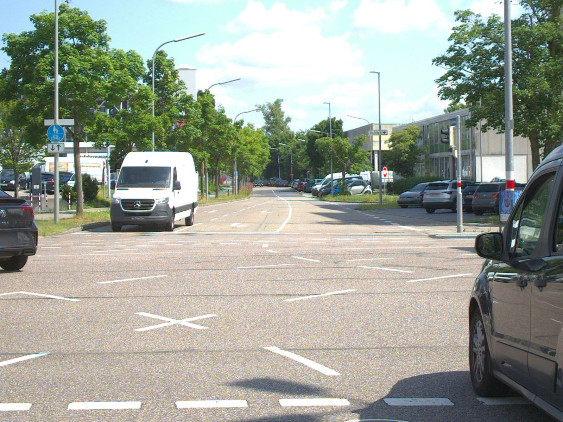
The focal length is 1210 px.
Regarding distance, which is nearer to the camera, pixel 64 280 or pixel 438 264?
pixel 64 280

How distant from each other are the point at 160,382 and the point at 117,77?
33.9m

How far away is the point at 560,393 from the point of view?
6.44 m

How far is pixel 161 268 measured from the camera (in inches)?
751

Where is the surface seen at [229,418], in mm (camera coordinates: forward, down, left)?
(7762, 1326, 336)

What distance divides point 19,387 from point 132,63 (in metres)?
36.5

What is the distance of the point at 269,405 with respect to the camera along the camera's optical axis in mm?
8314

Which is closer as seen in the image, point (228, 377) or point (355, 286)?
point (228, 377)

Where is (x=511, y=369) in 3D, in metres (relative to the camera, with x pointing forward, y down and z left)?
(7.77, 1.02, -1.48)

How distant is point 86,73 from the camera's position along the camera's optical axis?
41956 mm

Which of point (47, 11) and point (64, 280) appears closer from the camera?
point (64, 280)

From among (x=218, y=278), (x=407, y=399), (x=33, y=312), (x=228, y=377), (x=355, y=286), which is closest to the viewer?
(x=407, y=399)

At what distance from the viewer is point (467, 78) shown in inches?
1863

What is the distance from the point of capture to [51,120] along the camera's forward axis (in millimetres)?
45145

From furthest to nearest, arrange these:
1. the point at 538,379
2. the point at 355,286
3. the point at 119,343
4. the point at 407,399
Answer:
the point at 355,286 → the point at 119,343 → the point at 407,399 → the point at 538,379

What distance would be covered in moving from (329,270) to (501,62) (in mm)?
27900

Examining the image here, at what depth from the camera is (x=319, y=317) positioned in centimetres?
1308

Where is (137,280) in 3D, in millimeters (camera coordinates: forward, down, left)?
(17250, 980, 2058)

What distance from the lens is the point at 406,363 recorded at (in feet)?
32.5

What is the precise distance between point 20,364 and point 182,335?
85.2 inches

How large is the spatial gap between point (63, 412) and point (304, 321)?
4.90 m

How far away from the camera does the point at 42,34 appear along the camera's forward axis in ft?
144

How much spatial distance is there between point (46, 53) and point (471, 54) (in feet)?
51.4
